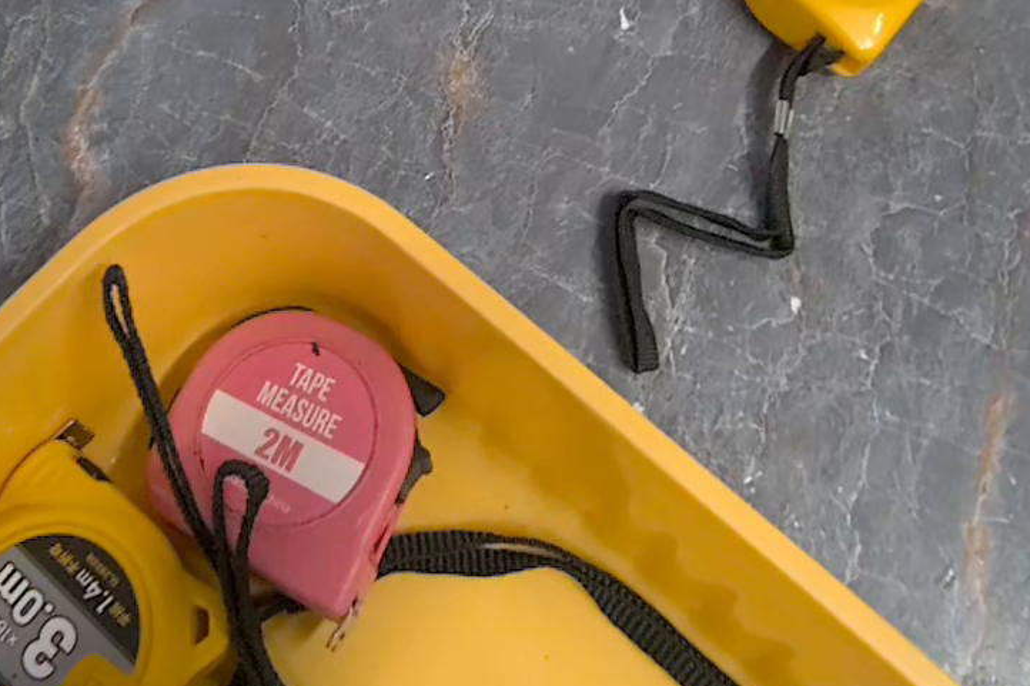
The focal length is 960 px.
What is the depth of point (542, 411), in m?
0.200
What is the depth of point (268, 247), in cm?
21.7
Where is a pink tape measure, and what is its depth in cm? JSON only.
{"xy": [303, 402], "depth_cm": 22.3}
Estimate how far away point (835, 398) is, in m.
0.249
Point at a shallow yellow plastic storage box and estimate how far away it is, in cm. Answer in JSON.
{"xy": [482, 675], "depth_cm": 22.2}
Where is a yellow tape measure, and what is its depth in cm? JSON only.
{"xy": [64, 611], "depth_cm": 19.8}
